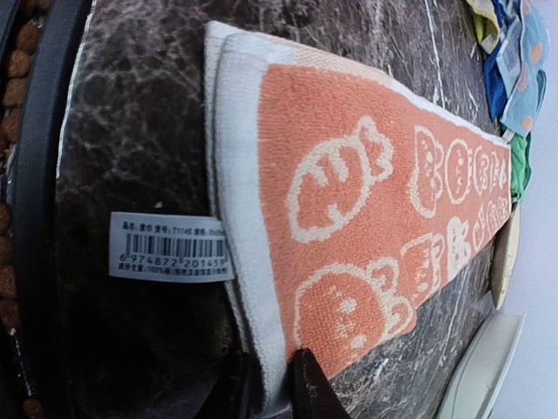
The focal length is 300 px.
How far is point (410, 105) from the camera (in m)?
0.14
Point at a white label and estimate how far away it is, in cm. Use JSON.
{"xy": [153, 248], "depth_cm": 7.4}
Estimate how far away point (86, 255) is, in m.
0.07
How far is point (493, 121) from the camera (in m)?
0.31
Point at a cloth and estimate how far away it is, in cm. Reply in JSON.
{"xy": [351, 220], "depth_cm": 11.1}
